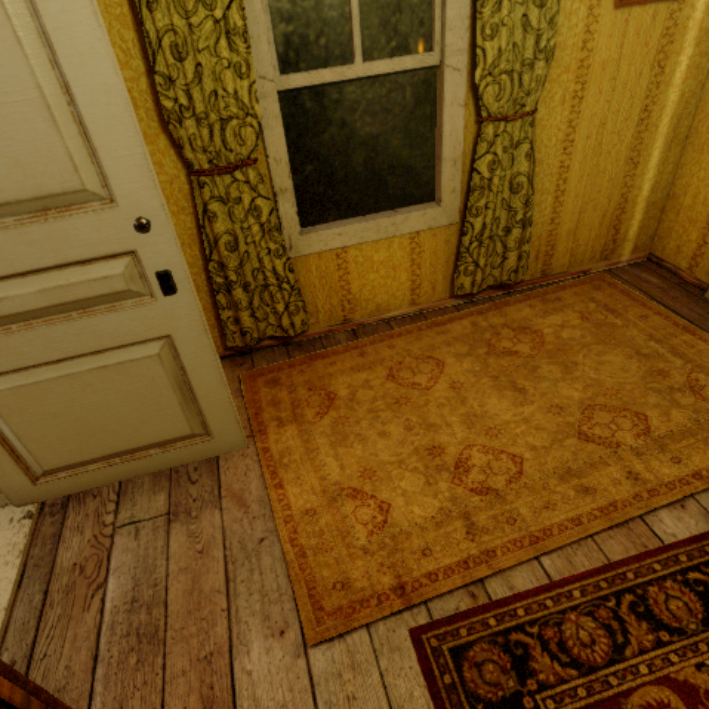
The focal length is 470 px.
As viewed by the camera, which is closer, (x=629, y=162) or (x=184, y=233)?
(x=184, y=233)

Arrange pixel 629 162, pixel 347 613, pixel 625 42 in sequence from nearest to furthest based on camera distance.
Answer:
pixel 347 613, pixel 625 42, pixel 629 162

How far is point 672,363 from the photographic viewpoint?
2.61m

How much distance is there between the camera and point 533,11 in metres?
2.31

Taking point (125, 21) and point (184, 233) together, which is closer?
point (125, 21)

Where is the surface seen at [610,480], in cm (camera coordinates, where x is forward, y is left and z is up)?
(205, -111, -55)

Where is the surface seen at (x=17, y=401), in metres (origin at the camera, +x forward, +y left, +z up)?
(1.88, 1.37, -0.19)

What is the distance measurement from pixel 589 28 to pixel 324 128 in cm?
144

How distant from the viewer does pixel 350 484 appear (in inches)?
84.6

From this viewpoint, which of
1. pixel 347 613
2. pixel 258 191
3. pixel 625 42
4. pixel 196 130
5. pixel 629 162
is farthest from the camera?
pixel 629 162

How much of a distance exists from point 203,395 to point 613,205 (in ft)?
9.39

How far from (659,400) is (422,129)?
6.20 feet

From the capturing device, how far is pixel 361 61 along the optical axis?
7.80 ft

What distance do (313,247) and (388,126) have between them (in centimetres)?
76

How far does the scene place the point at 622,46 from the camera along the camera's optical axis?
263 centimetres

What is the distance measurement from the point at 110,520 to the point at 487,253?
101 inches

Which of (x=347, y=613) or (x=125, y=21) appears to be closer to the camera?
(x=347, y=613)

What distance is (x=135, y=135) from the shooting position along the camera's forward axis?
58.7 inches

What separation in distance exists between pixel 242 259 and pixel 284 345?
2.30ft

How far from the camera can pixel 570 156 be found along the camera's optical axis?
2.91 m

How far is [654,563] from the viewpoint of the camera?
175 cm

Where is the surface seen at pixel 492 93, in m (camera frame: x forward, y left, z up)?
(2.47, -0.69, 1.30)

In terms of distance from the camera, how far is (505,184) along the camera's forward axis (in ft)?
9.14
